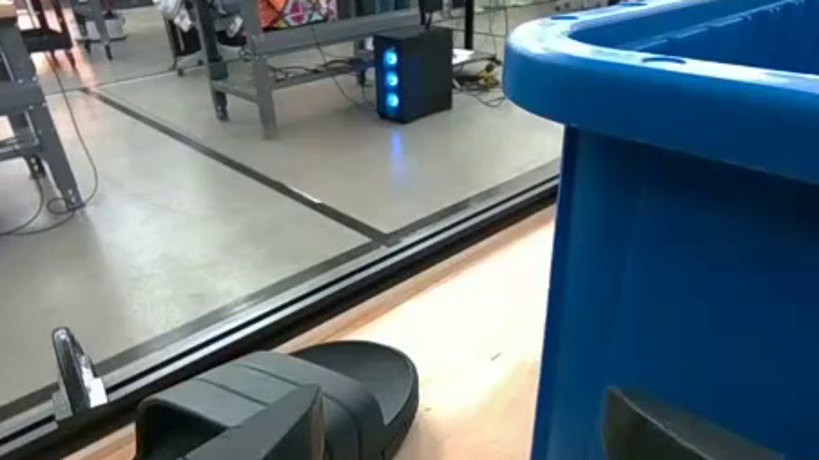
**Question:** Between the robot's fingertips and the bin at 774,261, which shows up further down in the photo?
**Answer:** the robot's fingertips

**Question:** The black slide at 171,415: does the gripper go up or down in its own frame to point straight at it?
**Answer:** down

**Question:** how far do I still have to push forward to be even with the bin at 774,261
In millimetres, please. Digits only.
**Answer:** 31

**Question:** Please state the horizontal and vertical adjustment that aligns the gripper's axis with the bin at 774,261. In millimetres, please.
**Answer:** right 69, then up 22

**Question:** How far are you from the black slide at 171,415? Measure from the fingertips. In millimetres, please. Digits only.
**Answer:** 203

